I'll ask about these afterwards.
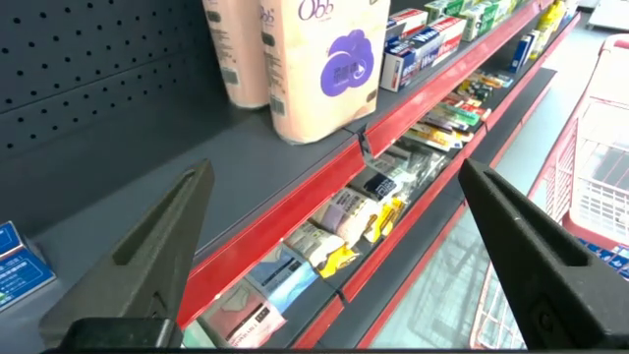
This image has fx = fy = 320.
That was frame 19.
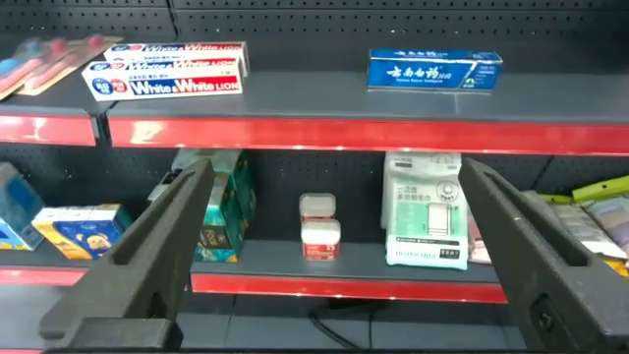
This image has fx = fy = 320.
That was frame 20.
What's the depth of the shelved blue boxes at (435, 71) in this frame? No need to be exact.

approx. 0.45 metres

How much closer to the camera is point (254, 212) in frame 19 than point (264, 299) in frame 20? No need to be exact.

0.73 metres

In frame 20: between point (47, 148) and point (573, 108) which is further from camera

point (47, 148)

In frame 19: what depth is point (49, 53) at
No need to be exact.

approx. 0.40 metres

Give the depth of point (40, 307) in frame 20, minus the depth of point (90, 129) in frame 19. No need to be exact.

0.64 metres

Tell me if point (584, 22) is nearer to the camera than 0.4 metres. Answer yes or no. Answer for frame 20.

no

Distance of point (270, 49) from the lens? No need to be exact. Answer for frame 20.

approx. 0.60 metres

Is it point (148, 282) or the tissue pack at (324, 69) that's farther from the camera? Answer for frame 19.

the tissue pack at (324, 69)

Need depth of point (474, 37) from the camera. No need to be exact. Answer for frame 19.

approx. 0.66 metres

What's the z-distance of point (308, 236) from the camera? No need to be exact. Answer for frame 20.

approx. 0.69 metres

